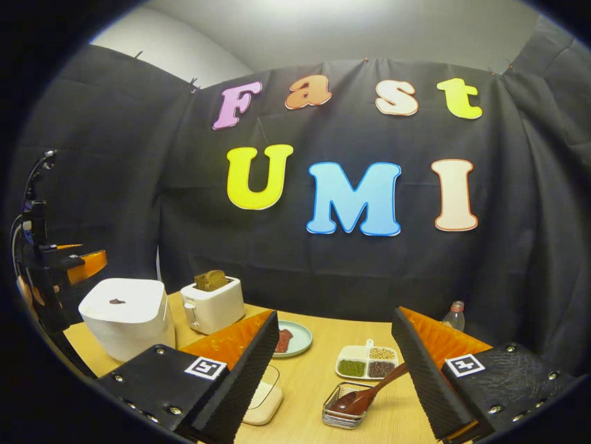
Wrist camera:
Q: How far back from the lens is the point at x=249, y=137, in centimetres? Round it. Just the number.
A: 99
Q: What's the range from the camera to the point at x=493, y=114, in centimetres? Round it. Just the number.
A: 56
Q: Work out how far the point at x=430, y=90 is from the camera's viewpoint. Give it in centimetres. Round it. Just the number.
A: 70
Q: The point at x=169, y=221: less than 200 cm from camera?
A: Yep
